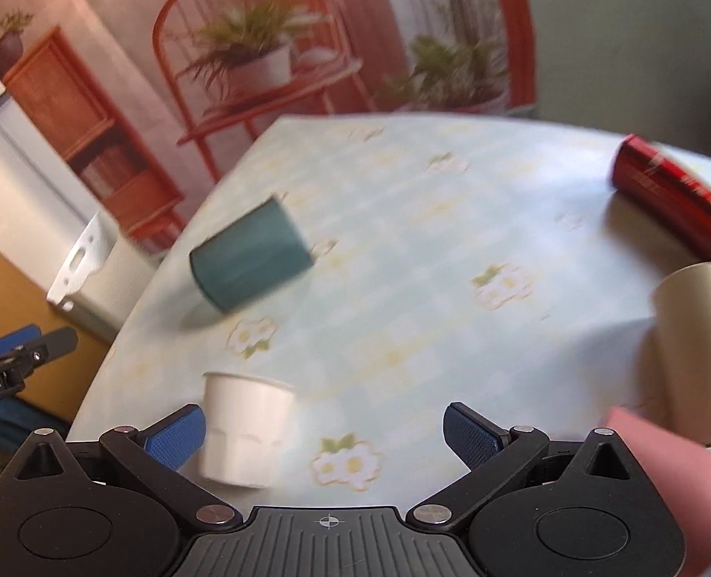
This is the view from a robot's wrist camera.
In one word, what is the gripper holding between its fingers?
Nothing
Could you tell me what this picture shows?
A black gripper with blue finger pads faces a pale, flower-patterned surface with several cups and a red can-like object on it, with a scene of potted plants and red furniture behind.
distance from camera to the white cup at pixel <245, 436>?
21.1 centimetres
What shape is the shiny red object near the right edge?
A cylinder
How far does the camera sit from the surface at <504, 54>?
79.3 centimetres
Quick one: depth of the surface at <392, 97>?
85.6 centimetres
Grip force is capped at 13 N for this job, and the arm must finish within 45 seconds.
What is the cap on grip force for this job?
13 N
